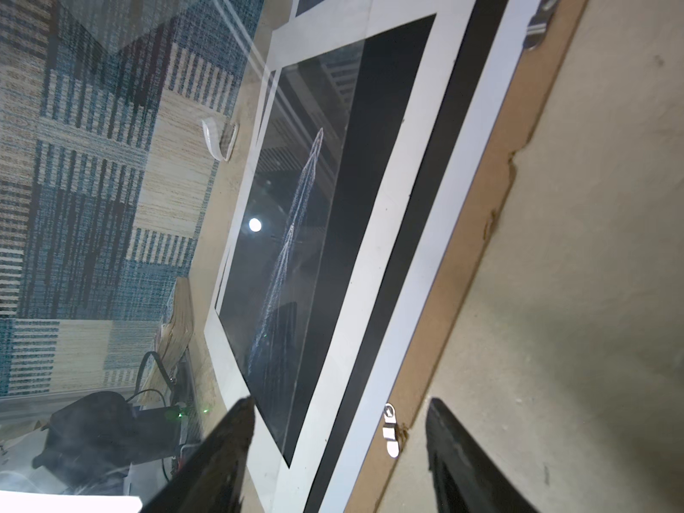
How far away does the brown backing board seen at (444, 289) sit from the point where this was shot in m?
0.145 m
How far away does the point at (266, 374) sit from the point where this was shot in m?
0.265 m
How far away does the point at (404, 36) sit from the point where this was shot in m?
0.190 m
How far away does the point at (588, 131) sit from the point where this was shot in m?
0.110 m
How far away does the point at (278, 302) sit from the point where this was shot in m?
0.269 m
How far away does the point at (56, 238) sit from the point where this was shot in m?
0.514 m
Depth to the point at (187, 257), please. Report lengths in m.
0.647 m
